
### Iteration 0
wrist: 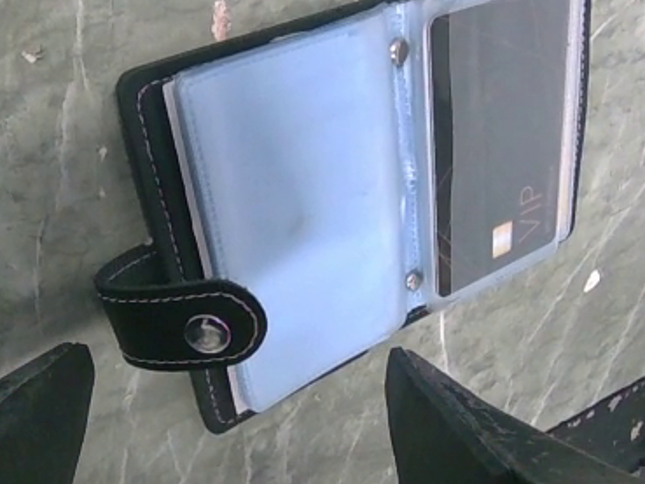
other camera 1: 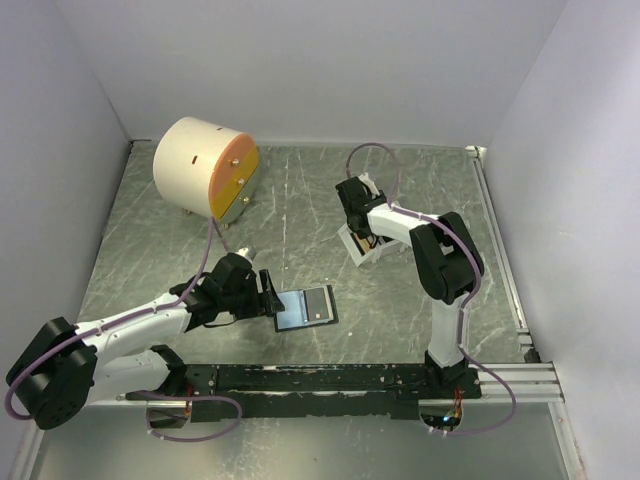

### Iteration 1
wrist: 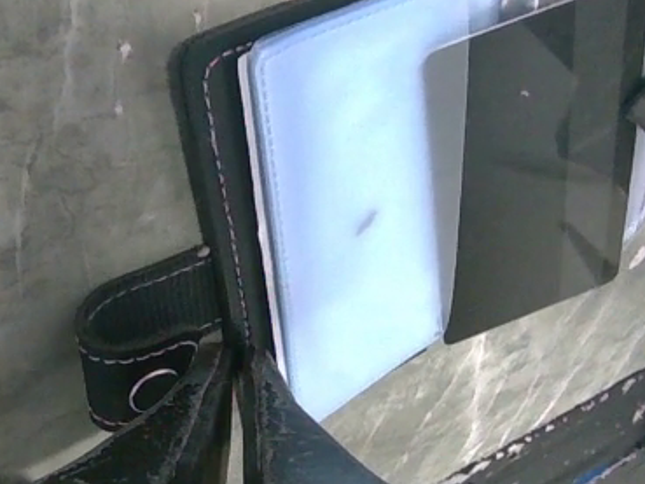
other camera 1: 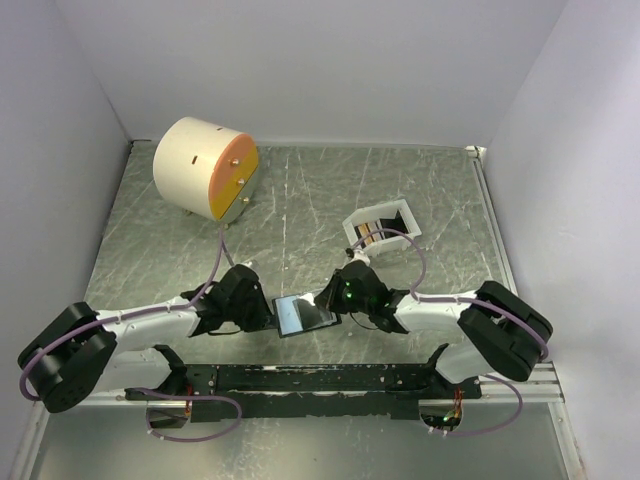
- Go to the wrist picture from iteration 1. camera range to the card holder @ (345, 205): 14 centimetres.
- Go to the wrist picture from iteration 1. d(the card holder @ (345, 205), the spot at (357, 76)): 3 centimetres.
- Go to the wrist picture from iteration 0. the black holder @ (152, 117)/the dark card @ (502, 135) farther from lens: The dark card.
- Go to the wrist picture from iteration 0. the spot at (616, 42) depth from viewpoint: 25 centimetres.
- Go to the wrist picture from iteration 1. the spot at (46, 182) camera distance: 11 centimetres.
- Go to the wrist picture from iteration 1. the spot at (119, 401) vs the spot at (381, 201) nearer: The spot at (119, 401).
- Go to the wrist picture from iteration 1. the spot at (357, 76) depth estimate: 13 centimetres.
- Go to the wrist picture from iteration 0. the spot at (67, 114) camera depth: 14 centimetres.
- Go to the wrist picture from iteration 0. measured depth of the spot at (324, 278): 19 centimetres.
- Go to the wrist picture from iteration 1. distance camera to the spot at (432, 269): 17 centimetres.
